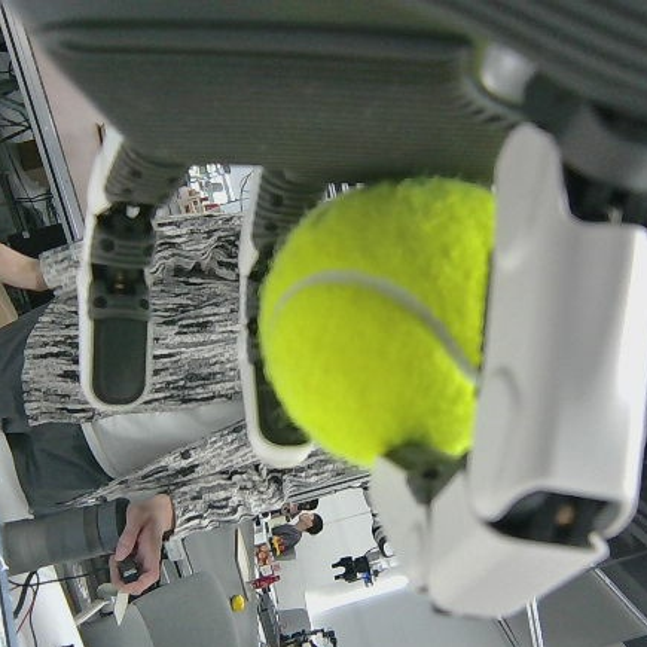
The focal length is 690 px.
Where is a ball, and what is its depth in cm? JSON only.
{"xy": [372, 301], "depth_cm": 10.1}
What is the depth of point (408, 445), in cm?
10.2
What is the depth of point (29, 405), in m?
1.094
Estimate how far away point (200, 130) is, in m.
0.092
